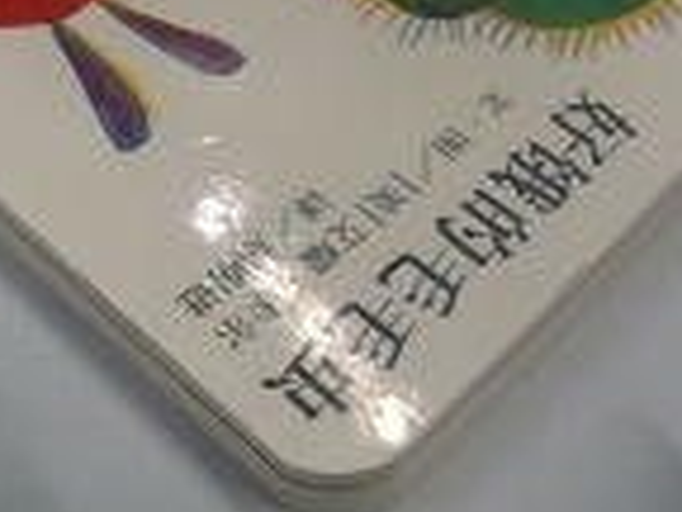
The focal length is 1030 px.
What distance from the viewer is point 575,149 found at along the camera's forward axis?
12.1 cm

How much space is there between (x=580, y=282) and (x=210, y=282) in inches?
1.57

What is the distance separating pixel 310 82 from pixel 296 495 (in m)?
0.049

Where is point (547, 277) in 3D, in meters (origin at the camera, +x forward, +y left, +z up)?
(0.113, -0.021, -0.003)

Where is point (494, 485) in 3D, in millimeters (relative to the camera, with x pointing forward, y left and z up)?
(106, -15, -24)

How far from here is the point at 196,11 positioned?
0.130 metres

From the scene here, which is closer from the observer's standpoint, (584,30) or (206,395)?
(206,395)

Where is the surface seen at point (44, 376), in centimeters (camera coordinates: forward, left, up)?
(11.0, 3.3, -1.3)

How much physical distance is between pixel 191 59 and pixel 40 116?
1.9 cm

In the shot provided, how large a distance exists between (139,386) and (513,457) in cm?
4.0

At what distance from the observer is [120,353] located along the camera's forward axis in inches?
4.43

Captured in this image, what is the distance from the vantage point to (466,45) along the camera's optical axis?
0.129 metres

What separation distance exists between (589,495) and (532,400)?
0.038 ft

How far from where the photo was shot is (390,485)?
0.345 feet

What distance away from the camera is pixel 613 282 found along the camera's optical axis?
0.397 ft

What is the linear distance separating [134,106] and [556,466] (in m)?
0.063

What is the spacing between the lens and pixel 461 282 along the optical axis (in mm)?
112

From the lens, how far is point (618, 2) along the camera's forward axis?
5.24 inches

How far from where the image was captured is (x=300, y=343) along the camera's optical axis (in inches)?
4.24
